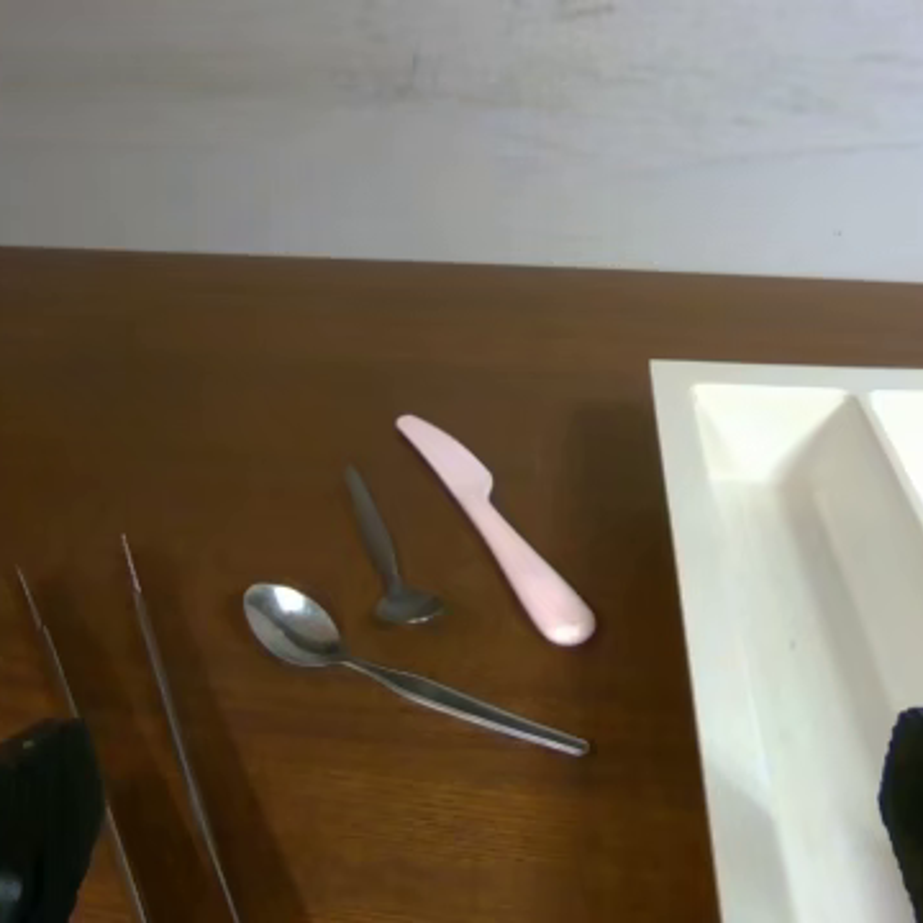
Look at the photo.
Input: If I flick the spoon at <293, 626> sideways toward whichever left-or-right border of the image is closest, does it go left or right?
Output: left
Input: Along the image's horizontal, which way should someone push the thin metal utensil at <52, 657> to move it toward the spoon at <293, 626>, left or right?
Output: right
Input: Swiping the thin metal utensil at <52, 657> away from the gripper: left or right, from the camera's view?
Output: left
